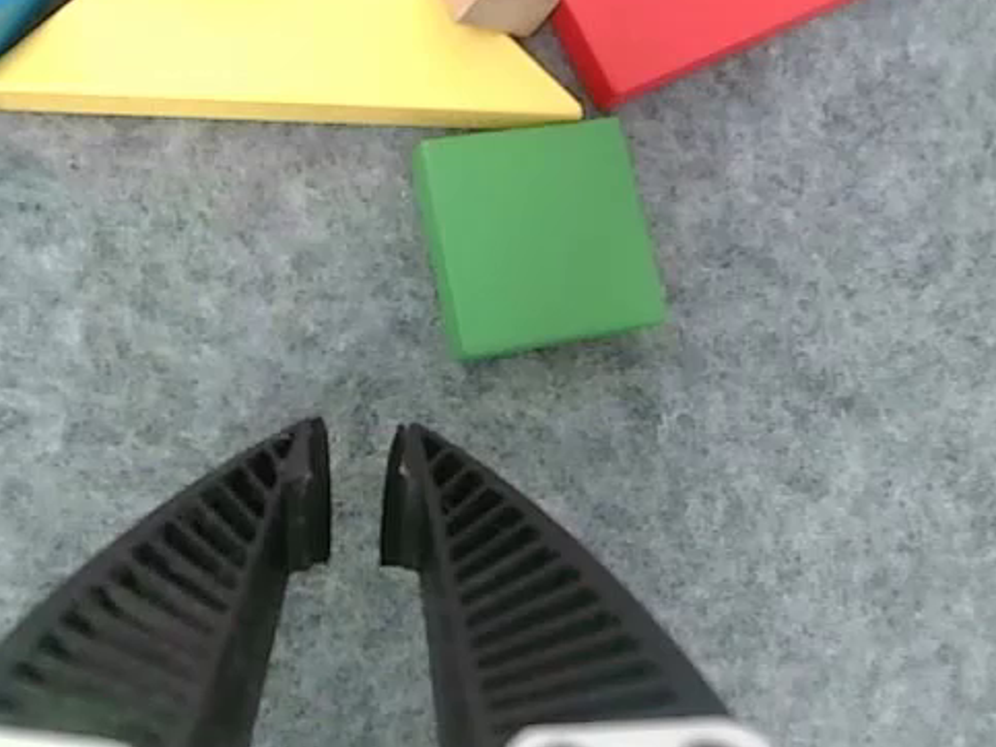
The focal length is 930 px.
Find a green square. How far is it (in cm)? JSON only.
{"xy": [539, 234], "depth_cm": 15.7}
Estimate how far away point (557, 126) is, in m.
0.160
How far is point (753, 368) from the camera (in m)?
0.170
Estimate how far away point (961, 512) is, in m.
0.171
